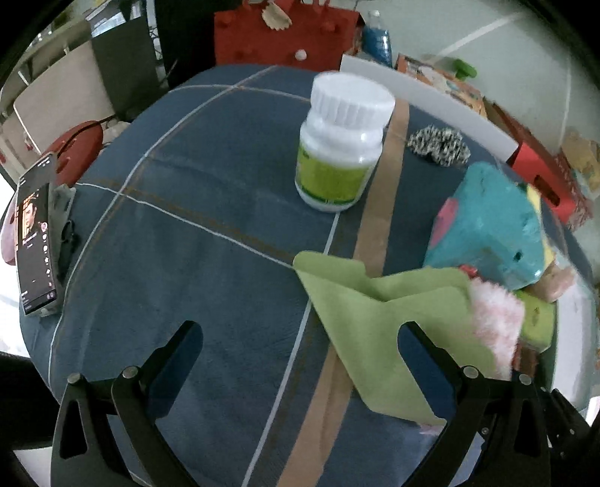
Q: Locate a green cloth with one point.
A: (x=379, y=322)
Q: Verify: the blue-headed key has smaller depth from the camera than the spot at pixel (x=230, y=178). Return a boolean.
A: I can't spot any blue-headed key.
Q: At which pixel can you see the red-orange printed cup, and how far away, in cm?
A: The camera can't see the red-orange printed cup from here.
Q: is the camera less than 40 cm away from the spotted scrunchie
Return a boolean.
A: true
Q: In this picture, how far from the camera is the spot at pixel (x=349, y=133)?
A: The spot at pixel (x=349, y=133) appears at a camera distance of 11.5 cm.
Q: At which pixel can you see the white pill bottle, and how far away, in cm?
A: (x=341, y=142), 12.2 cm
